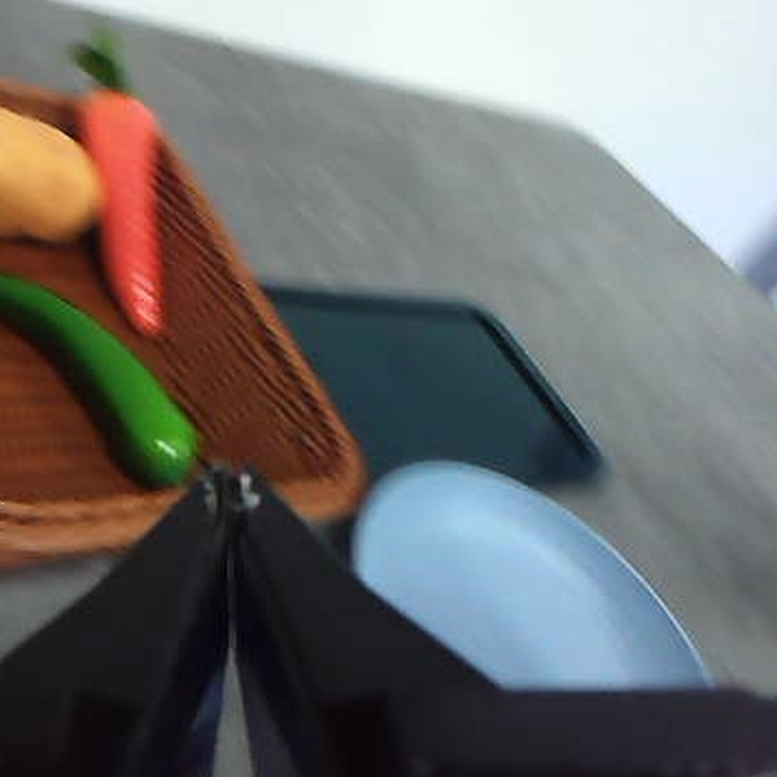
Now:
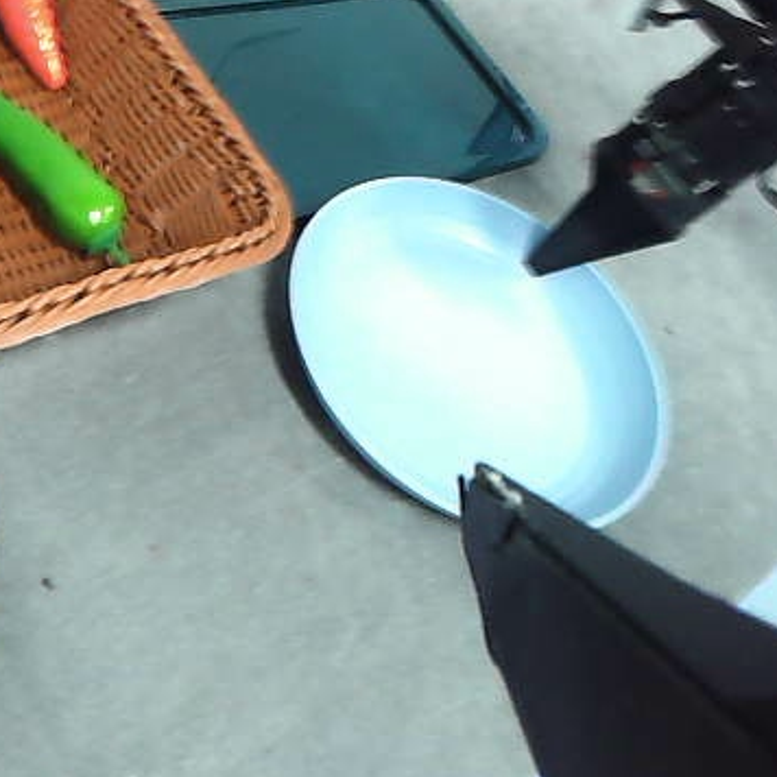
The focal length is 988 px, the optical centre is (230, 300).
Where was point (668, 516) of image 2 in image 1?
out of view
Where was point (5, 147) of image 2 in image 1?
[93, 373]
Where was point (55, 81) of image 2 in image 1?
[148, 328]
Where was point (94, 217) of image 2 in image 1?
[164, 446]
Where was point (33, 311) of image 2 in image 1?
[97, 514]
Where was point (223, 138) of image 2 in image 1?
[302, 395]
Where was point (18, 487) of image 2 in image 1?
hidden
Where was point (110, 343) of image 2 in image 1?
hidden
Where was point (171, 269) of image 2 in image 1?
hidden
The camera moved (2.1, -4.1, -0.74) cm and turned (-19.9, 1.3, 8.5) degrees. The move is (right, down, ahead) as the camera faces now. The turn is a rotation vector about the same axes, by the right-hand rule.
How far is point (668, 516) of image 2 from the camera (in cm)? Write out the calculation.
Same point in image 1: out of view, so can't triangulate
Estimated depth ~ 48.7 cm
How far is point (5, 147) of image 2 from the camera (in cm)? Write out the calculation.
Same point in image 1: (93, 373)
Lens distortion: small
Corrected for the turn = (93, 373) rotated by (19.9, -1.3, -8.5) degrees = (52, 46)
Parallax in y = 46 - 147 = -101 px
Pixels from centre = 46 - 300 = -254 px
Depth = (focal length * move down - pixels from centre * move ahead) / parallax = (988 * (-4.1) - (-254) * (-0.74)) / (-101) = (-4050.8 - 187.96) / (-101) = -4238.76 / (-101) = 42.0 cm
